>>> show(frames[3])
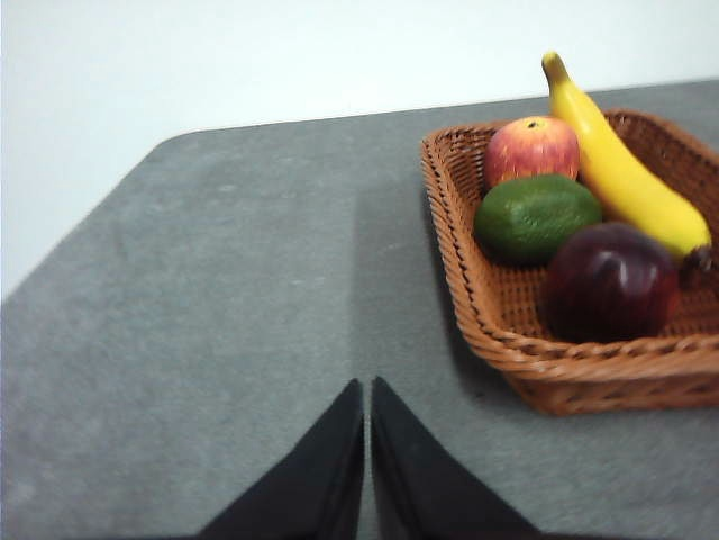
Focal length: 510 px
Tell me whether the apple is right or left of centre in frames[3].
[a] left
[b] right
b
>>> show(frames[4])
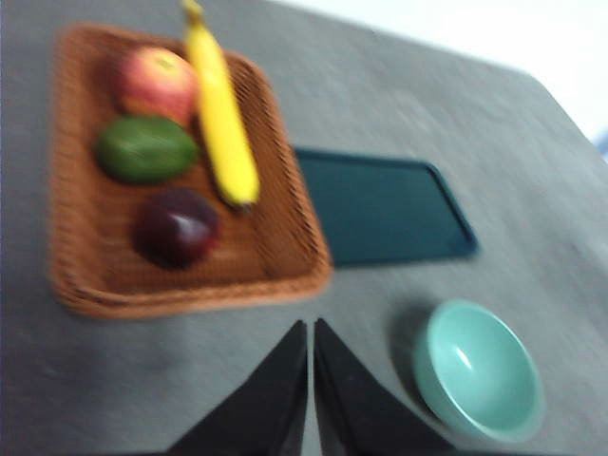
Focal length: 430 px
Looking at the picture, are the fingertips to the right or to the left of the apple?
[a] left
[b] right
b
